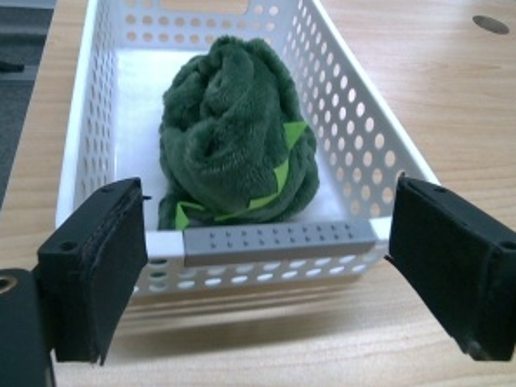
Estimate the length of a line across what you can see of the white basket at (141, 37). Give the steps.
Physical span ≈ 17.0 cm
Edge pixels: (68, 133), (403, 133)
Apparent span = 403 - 68 = 335 px
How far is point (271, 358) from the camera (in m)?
0.20
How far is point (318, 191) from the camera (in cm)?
26.5
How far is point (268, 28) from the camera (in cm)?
35.0
